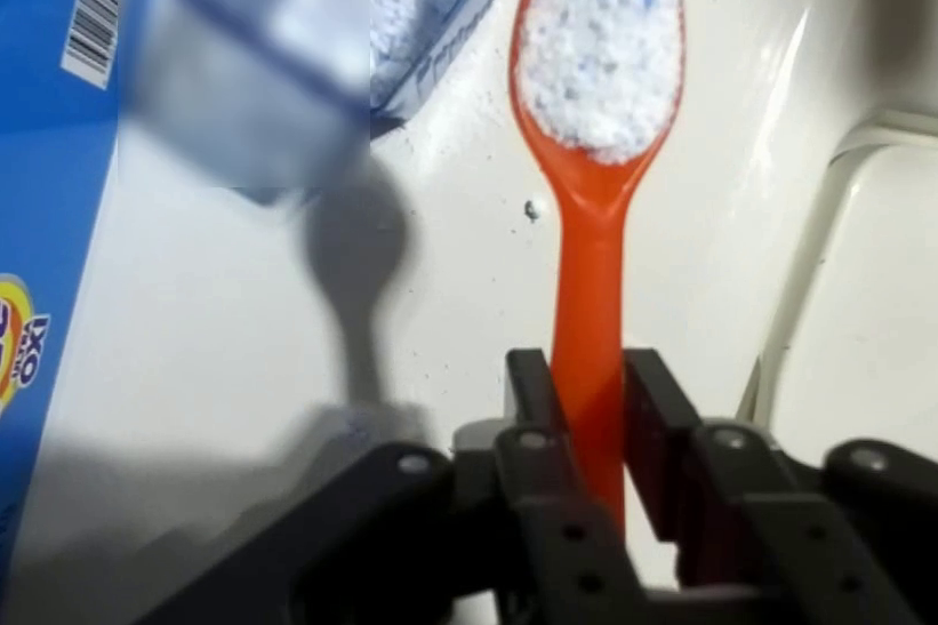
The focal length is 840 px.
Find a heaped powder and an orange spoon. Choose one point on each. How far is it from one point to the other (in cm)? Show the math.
Heaped powder: pixel (596, 73), depth ~ 15.3 cm
Orange spoon: pixel (592, 185), depth ~ 15.6 cm
Gap across the image ~ 2.0 cm
Depth gap = 15.6 - 15.3 = 0.3 cm
Distance = sqrt(gap across the image**2 + depth gap**2) = sqrt(2.0**2 + 0.3**2) = 2.0 cm
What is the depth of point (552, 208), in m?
0.261
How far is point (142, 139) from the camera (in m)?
0.256
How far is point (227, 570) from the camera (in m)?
0.097
